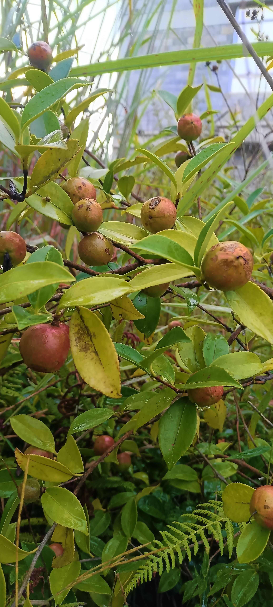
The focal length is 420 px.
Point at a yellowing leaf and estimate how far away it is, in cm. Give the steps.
Location: (94, 353)
Opposite edges: (77, 309), (112, 397)
Span in pixels = sqrt((112 - 77)^2 + (397 - 309)^2) = 95 px
Real span ≈ 5.6 cm
Depth = focal length * real span / span in pixels = 420 * 5.6 / 95 = 24.8 cm
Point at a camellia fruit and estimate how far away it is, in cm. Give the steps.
Location: (227, 266)
Opposite edges: (202, 279), (250, 253)
Span in pixels = sqrt((250 - 202)^2 + (279 - 253)^2) = 55 px
Real span ≈ 3.3 cm
Depth = focal length * real span / span in pixels = 420 * 3.3 / 55 = 25.2 cm
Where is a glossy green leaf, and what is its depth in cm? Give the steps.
Location: (177, 430)
Opposite edges: (168, 468), (185, 398)
Span in pixels = sqrt((185 - 168)^2 + (468 - 398)^2) = 72 px
Real span ≈ 5.2 cm
Depth = focal length * real span / span in pixels = 420 * 5.2 / 72 = 30.3 cm
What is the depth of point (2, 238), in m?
0.276
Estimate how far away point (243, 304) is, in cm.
26.7
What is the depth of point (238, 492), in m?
0.300
